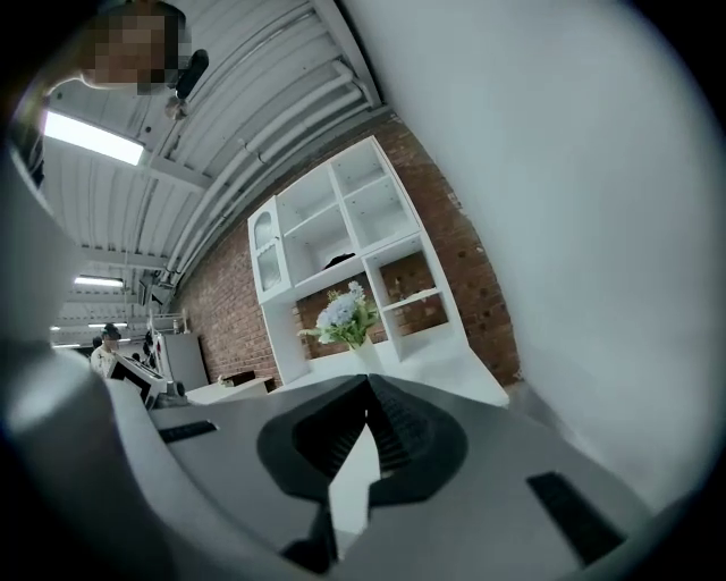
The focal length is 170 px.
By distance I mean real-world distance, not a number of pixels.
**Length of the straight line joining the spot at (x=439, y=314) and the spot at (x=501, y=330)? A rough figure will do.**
About 35cm

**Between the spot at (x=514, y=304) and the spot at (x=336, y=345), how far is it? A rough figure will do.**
About 105cm

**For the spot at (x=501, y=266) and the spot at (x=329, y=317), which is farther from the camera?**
The spot at (x=501, y=266)

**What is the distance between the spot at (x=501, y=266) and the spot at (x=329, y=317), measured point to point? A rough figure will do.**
About 80cm

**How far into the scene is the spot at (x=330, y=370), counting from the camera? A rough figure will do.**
About 97cm

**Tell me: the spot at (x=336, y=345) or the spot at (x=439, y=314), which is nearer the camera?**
The spot at (x=439, y=314)

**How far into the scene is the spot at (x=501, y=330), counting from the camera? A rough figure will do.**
About 75cm

